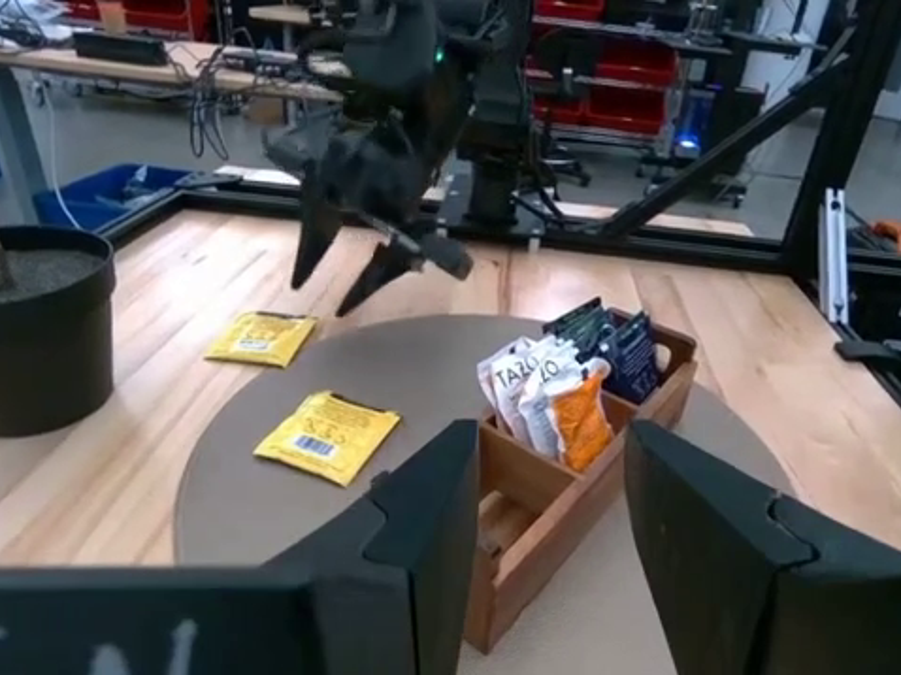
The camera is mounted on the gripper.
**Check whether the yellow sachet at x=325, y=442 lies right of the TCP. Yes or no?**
No.

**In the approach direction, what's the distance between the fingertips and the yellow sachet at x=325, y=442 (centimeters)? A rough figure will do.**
About 24 centimeters.

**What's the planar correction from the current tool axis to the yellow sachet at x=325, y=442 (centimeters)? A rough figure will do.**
Left: 12 centimeters / down: 13 centimeters.

